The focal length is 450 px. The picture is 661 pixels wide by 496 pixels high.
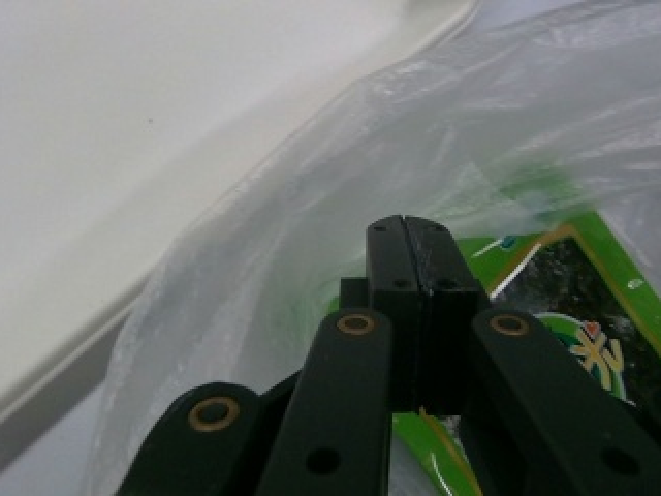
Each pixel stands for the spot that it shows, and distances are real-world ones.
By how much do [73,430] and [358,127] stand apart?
0.13 metres

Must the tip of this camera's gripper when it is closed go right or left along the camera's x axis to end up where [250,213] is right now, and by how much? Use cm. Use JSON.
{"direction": "left", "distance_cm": 4.2}

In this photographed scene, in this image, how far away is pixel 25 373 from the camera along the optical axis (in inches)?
4.84

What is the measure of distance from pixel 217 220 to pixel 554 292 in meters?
0.11

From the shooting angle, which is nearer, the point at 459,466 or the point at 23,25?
the point at 459,466

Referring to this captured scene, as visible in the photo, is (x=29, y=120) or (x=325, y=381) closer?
(x=325, y=381)

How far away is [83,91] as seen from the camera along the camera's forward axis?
148 mm

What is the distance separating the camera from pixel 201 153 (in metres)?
0.15

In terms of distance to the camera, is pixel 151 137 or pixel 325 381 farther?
pixel 151 137

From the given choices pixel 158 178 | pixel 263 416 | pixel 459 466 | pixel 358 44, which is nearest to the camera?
pixel 263 416

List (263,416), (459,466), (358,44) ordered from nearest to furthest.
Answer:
(263,416)
(459,466)
(358,44)

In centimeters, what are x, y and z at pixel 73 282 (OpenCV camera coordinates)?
(-7.3, 1.0, 13.2)

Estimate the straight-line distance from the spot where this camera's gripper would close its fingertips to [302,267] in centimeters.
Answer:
3.3

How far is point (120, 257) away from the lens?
5.37 inches

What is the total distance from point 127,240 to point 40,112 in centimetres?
4.9

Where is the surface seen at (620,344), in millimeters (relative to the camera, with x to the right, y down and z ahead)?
(99, 33, 145)

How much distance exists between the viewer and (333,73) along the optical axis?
17.1 centimetres

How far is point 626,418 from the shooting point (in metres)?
0.05

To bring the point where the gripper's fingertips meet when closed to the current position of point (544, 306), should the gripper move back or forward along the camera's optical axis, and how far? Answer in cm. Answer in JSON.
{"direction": "forward", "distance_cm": 3.2}

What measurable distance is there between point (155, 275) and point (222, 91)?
0.07 meters

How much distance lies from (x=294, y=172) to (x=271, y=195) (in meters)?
0.01

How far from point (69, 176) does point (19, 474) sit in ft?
0.27

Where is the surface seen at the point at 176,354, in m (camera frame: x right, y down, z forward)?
(-0.040, 0.028, 0.121)

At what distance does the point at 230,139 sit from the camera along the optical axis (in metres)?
0.15

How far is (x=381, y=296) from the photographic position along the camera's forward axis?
0.265 feet

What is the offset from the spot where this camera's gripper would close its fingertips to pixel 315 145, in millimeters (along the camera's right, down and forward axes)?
(-22, -37, 45)

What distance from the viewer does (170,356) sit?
12.0 cm
